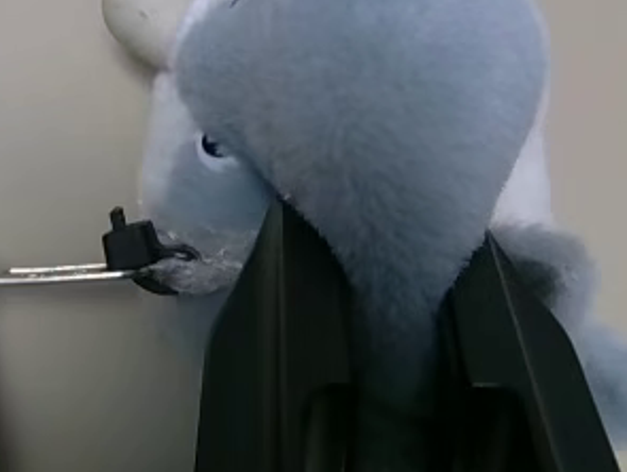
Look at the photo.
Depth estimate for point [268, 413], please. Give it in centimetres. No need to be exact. about 8 centimetres
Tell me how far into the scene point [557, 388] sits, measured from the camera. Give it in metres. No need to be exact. about 0.09 metres
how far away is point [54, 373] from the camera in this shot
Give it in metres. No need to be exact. about 0.15 metres
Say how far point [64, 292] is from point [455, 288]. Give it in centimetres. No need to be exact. about 8 centimetres
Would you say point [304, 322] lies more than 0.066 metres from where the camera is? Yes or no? yes
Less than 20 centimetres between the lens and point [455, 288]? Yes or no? yes
